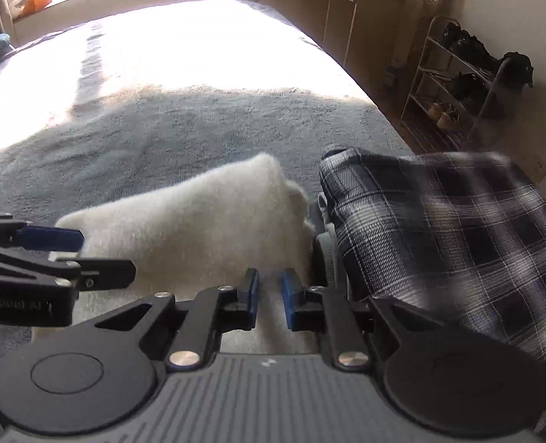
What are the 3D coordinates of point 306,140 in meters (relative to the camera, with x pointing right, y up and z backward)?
(0.044, 0.105, -0.360)

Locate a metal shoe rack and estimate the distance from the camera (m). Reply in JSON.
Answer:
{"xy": [456, 82], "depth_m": 0.875}

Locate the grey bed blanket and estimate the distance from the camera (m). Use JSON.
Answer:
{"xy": [187, 124], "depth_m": 0.358}

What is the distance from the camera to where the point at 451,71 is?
104.1 cm

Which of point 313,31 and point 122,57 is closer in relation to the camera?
point 122,57

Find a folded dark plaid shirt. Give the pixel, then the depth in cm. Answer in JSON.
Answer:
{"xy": [437, 231], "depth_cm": 15.7}

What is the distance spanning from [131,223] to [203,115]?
24.7 cm

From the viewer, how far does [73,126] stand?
0.355 metres

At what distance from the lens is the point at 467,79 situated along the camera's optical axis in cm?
83.8

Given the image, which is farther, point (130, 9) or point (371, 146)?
point (130, 9)

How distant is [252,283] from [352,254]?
6.8cm

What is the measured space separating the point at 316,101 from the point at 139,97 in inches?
11.47

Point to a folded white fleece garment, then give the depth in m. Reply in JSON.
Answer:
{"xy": [195, 220], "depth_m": 0.178}

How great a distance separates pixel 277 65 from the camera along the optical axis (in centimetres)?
50.6

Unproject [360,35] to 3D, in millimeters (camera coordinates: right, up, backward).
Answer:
(439, 910, -1149)

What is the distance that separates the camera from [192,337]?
2.63 inches

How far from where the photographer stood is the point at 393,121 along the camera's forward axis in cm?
133.5

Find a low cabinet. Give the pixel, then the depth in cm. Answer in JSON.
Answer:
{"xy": [360, 17], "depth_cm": 105.7}

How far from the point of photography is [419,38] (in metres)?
1.073

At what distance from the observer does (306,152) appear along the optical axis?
34.3 centimetres

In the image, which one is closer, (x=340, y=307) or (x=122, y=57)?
(x=340, y=307)

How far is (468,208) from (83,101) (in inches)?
22.68
